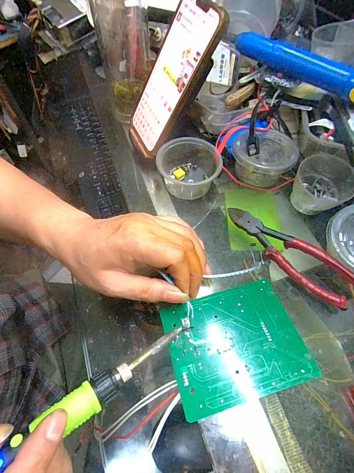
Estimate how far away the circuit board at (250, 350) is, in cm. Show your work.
Edges: (172, 367), (293, 323)
True span ≈ 11.3 cm
Span in pixels = sqrt((293 - 172)^2 + (367 - 323)^2) = 129 px
Focal length ≈ 250 px
Depth = focal length * true span / span in pixels = 250 * 11.3 / 129 = 21.9 cm
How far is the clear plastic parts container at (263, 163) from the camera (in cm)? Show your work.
Edges: (231, 153), (299, 153)
True span ≈ 8.9 cm
Span in pixels = 299 - 231 = 68 px
Depth = focal length * true span / span in pixels = 250 * 8.9 / 68 = 32.7 cm
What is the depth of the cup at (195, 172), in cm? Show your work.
Edges: (155, 165), (222, 165)
True span ≈ 8.5 cm
Span in pixels = 222 - 155 = 67 px
Depth = focal length * true span / span in pixels = 250 * 8.5 / 67 = 31.7 cm
